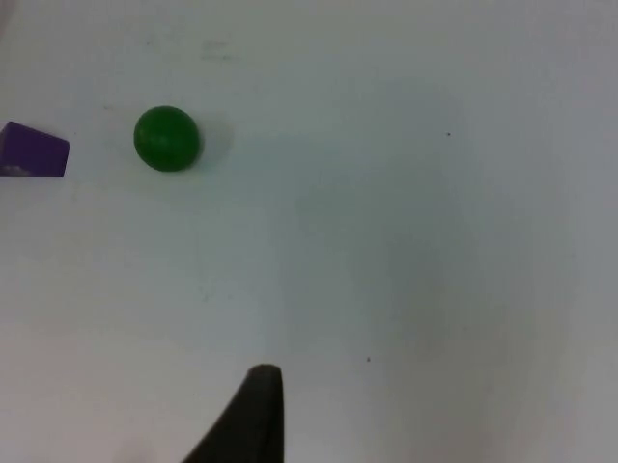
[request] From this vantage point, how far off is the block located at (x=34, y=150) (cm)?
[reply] 41.4 cm
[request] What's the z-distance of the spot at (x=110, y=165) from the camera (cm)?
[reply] 42.7 cm
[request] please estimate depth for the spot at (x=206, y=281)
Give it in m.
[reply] 0.392 m
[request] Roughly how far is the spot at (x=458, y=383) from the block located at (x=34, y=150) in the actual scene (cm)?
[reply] 32.4 cm
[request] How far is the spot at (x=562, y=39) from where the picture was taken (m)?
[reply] 0.437 m
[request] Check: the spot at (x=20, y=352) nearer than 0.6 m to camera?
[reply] Yes
